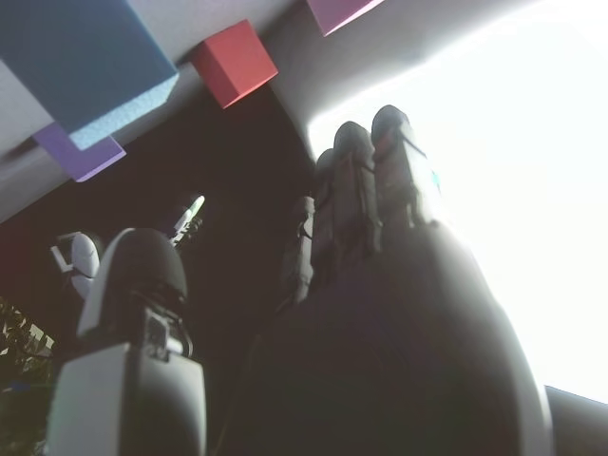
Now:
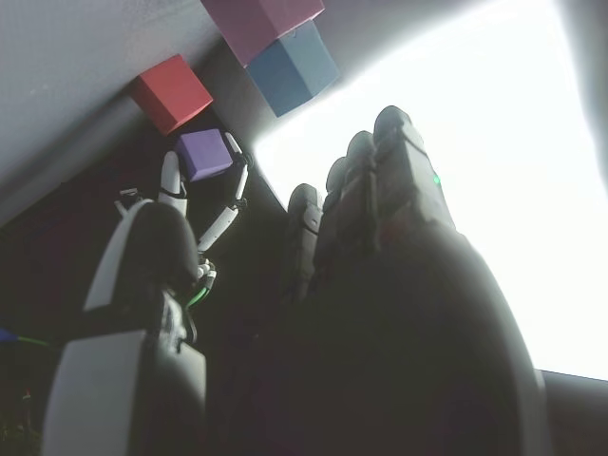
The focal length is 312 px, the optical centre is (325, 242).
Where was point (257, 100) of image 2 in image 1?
[322, 75]
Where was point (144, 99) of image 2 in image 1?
[207, 67]
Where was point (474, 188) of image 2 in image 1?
[557, 194]
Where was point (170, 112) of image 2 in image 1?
[232, 83]
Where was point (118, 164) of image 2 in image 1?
[172, 134]
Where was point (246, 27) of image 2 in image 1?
out of view
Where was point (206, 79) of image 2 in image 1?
[267, 50]
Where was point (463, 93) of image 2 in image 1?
[564, 83]
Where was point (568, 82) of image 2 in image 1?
out of view
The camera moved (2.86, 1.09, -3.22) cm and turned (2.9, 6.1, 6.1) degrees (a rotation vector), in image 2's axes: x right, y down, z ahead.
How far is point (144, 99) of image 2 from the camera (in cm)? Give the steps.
In image 1: (207, 67)
Lens distortion: small
Without the rotation = (207, 67) rotated by (-2.9, -6.1, -6.1) degrees = (153, 95)
Disparity in x = 153 - 144 = 9 px, too small to triangulate
Estimated depth: about 39.2 cm
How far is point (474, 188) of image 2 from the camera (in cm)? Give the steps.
In image 1: (557, 194)
Lens distortion: small
Without the rotation = (557, 194) rotated by (-2.9, -6.1, -6.1) degrees = (503, 192)
Disparity in x = 503 - 474 = 29 px
Pixels from centre = 503 - 325 = 178 px
Depth = (focal length * move right - pixels from centre * move ahead) / disparity = (312 * 2.86 - 178 * (-3.22)) / 29 = (892.32 - (-573.16)) / 29 = 1465.48 / 29 = 50.5 cm
